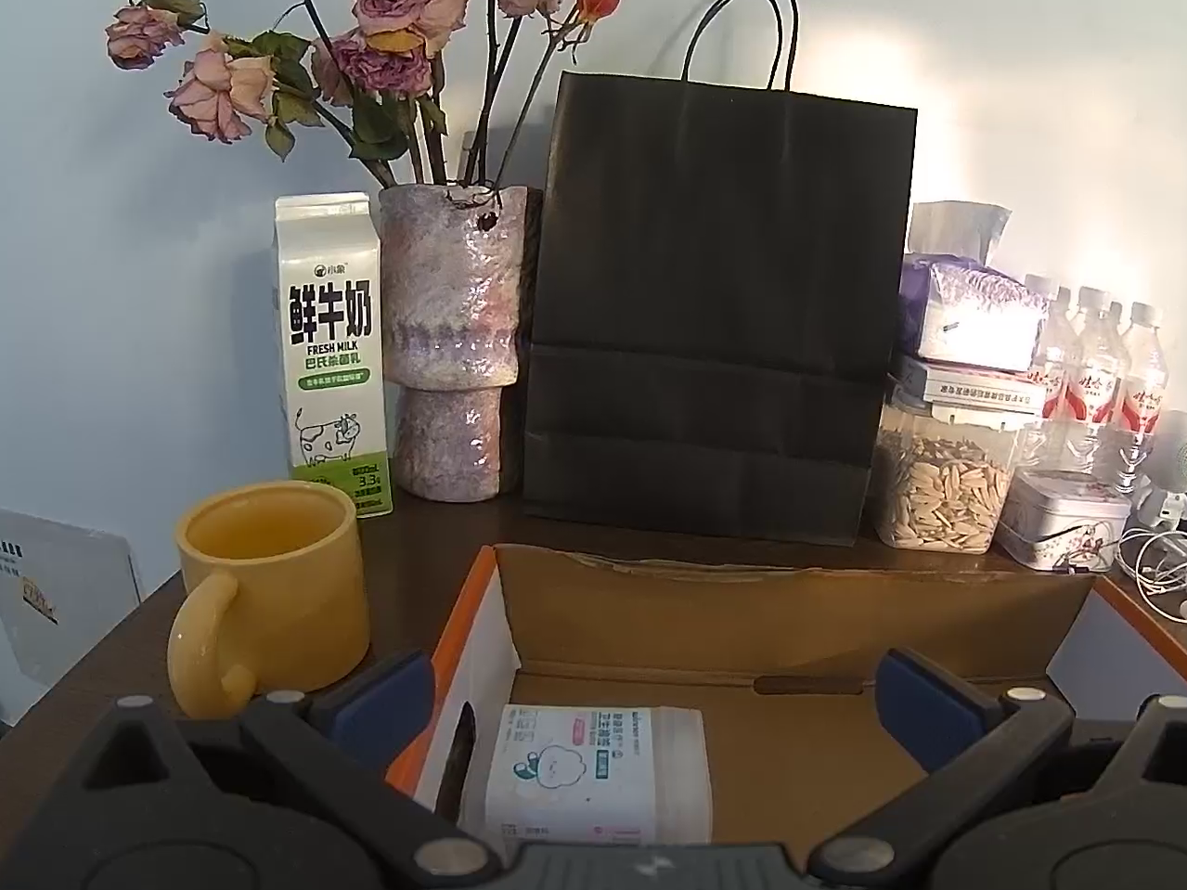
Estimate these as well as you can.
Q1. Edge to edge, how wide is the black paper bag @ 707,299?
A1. Something like 25.0 centimetres.

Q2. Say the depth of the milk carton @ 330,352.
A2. It's about 42.4 centimetres away.

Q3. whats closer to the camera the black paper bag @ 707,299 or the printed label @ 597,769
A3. The printed label is closer.

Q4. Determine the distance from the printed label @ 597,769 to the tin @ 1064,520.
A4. They're about 43.1 centimetres apart.

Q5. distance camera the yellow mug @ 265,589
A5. Roughly 26.6 centimetres from the viewpoint.

